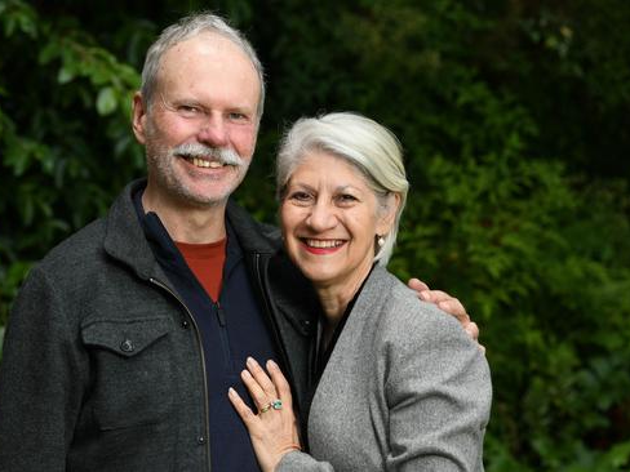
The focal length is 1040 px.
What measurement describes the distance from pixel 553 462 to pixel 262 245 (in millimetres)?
2920

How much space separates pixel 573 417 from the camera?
542cm

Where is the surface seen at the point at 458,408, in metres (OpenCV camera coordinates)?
(0.30, 0.36, 2.16)

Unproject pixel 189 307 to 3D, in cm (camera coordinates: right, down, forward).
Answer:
(-29, 16, 234)

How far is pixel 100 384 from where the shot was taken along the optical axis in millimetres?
2182

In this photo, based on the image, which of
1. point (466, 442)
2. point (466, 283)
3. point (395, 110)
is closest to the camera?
point (466, 442)

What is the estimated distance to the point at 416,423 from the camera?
7.09 ft

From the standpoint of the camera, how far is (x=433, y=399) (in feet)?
7.09

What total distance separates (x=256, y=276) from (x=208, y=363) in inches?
11.9

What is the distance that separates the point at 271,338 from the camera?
98.7 inches

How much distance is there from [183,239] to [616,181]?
199 inches

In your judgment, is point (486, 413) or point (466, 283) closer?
point (486, 413)

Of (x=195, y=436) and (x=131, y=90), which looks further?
(x=131, y=90)

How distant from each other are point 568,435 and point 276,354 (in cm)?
318

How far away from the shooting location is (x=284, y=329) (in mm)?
2511

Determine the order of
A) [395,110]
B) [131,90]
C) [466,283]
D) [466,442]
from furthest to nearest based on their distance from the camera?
[395,110], [466,283], [131,90], [466,442]

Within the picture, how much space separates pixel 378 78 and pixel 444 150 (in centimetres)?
62

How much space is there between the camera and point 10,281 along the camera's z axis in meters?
3.83

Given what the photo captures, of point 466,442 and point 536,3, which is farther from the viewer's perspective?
point 536,3

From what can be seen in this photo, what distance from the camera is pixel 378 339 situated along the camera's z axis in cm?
231

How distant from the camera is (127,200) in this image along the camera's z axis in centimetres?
244

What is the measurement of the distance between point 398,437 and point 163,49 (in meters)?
1.06

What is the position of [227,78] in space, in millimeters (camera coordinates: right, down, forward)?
(-203, -369, 2416)
